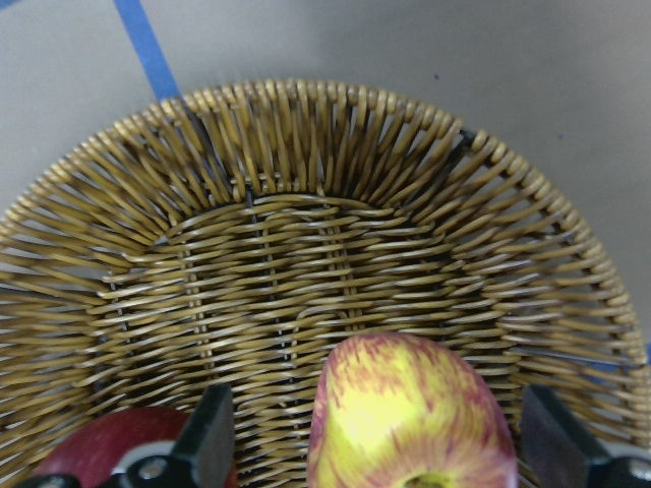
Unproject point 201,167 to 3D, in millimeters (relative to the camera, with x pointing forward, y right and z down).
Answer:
(177, -49, -29)

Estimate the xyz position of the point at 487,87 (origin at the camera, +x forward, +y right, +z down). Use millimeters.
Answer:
(197, 63, -65)

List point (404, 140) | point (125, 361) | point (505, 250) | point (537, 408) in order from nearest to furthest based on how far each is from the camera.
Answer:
point (537, 408)
point (404, 140)
point (505, 250)
point (125, 361)

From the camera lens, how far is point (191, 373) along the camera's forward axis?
8.18 inches

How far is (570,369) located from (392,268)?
0.081 meters

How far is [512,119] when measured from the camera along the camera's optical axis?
7.82 inches

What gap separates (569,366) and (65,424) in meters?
0.211

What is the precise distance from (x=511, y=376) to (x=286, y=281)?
0.107m

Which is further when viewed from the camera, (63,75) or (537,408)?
(63,75)

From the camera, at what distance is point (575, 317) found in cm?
18.1

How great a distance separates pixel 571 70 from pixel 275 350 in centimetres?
17.2

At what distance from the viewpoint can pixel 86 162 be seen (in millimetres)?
162

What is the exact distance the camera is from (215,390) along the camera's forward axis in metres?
0.134

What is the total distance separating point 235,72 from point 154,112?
0.053 m

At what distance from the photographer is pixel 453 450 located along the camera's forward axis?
14.2 centimetres

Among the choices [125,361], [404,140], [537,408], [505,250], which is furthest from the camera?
[125,361]

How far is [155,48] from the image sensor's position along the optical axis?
195 mm

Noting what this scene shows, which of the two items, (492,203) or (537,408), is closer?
(537,408)

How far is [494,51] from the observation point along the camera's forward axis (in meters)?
0.194

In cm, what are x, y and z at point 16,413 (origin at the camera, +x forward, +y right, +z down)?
(19.0, -12.8, 6.8)

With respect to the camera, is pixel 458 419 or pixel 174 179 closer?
pixel 458 419

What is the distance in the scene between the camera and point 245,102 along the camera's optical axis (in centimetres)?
15.6

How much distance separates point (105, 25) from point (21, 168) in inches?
2.80
